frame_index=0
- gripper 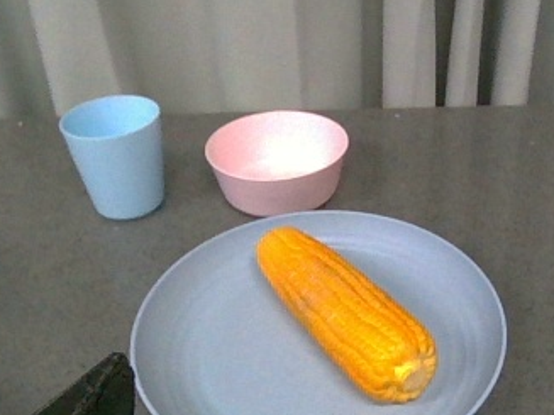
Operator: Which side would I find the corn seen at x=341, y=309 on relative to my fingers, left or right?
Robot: Left.
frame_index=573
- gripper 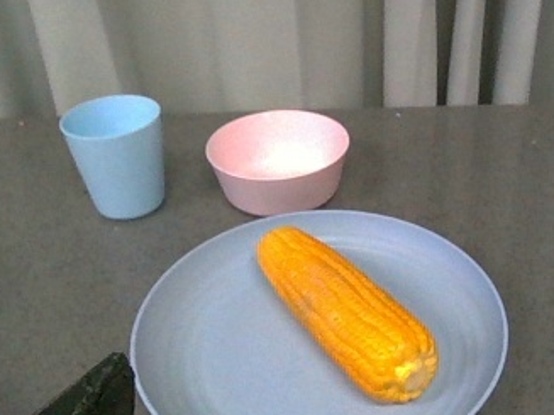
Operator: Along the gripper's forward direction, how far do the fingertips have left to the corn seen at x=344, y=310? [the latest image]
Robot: 23.4 cm.
